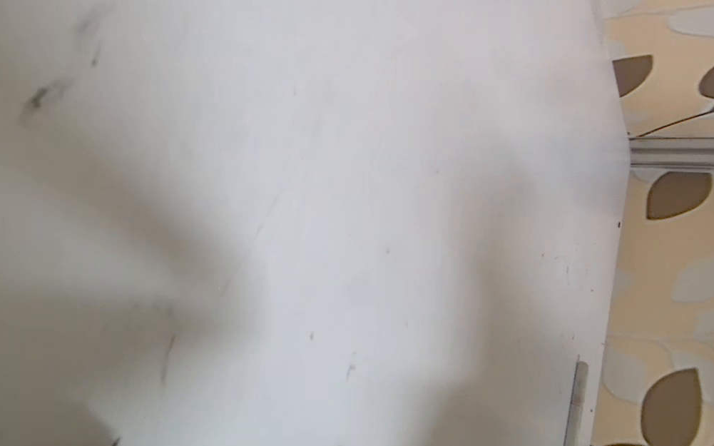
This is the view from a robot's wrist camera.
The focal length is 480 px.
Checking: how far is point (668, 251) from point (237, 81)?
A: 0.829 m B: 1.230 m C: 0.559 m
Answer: A
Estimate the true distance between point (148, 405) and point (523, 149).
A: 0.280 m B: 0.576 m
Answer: A
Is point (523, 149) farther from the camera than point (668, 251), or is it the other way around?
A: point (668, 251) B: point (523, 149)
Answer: A
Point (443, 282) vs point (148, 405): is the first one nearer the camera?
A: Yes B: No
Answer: B
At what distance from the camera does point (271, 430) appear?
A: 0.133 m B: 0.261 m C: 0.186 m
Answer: A
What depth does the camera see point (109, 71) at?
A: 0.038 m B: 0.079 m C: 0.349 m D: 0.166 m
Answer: B
